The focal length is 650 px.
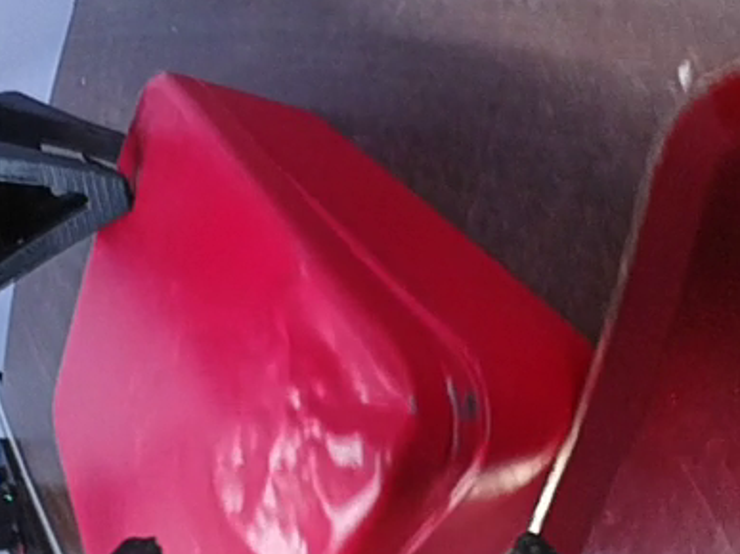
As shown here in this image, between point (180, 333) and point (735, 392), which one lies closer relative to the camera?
point (735, 392)

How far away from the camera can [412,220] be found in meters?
0.18

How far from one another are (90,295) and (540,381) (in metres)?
0.18

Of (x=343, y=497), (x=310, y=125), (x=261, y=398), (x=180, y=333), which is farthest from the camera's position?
(x=310, y=125)

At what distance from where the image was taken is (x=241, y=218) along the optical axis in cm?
15.5

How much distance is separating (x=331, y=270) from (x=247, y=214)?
32 millimetres

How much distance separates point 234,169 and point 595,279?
3.84 inches

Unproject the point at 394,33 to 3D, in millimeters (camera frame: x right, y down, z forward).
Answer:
(10, -86, 220)

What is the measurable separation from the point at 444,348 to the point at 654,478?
2.65 inches

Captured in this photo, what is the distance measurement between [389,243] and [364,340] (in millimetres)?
41

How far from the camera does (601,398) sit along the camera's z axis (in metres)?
0.14

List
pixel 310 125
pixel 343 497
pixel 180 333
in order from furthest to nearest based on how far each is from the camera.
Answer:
pixel 310 125 → pixel 180 333 → pixel 343 497

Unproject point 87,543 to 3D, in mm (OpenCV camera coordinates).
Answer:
(-105, 103, 216)

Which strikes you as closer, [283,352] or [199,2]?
[283,352]

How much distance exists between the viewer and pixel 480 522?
0.427ft

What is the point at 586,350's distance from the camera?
0.15 meters

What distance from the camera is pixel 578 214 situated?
165mm

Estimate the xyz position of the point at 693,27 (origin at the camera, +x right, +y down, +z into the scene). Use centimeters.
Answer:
(8.2, -6.1, 14.1)

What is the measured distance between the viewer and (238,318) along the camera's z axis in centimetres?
15.0

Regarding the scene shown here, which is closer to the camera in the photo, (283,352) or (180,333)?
(283,352)

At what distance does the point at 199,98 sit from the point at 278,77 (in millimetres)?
82

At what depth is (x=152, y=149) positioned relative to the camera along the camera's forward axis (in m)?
0.21

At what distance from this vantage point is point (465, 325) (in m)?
0.13
